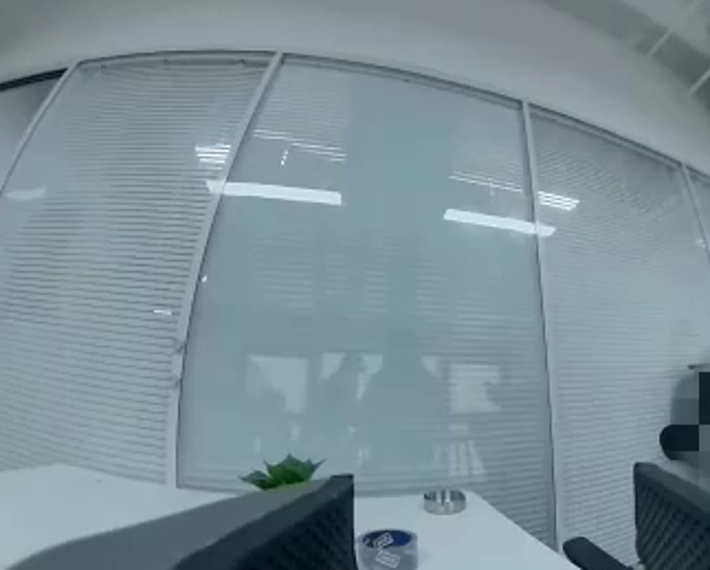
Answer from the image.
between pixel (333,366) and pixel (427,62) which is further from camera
Pixel (427,62)
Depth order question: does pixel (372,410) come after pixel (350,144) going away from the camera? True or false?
False
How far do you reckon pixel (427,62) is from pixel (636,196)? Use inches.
45.4 inches
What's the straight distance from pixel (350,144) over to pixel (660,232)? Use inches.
54.9 inches
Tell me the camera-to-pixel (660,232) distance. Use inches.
41.4 inches
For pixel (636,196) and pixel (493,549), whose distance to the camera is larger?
Pixel (636,196)
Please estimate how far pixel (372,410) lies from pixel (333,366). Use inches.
6.3 inches
